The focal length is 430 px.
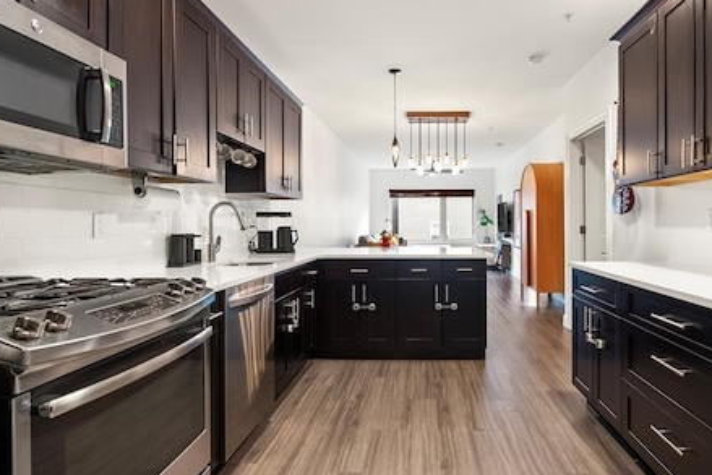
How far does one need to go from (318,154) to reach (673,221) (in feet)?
15.3

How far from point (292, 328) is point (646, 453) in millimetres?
2237

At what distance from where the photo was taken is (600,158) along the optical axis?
4.31 meters

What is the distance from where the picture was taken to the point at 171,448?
1600 mm

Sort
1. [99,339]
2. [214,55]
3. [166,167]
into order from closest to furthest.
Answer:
[99,339] < [166,167] < [214,55]

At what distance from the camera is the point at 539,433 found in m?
2.34

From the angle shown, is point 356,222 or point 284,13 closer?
point 284,13

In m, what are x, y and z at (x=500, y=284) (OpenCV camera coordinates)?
(2.78, 0.89, 7.89)

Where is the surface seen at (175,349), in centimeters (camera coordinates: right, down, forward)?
(-59, 37, 158)

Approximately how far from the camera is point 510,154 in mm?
8816

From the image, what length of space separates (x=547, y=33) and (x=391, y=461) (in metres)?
3.07

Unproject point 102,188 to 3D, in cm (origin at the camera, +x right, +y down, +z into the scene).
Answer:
(-122, -25, 234)

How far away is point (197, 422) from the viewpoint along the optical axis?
1785 mm

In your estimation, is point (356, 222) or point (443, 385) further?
point (356, 222)

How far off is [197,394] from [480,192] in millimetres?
10017

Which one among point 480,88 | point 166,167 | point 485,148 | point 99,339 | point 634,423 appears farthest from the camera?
point 485,148

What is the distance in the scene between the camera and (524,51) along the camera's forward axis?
338cm

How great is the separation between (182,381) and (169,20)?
6.01ft

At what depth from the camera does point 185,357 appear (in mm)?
1698

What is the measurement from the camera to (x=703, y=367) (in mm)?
1395

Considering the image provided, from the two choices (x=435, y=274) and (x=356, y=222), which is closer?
(x=435, y=274)

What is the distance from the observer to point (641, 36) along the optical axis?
229 cm

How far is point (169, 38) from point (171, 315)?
1.59 m
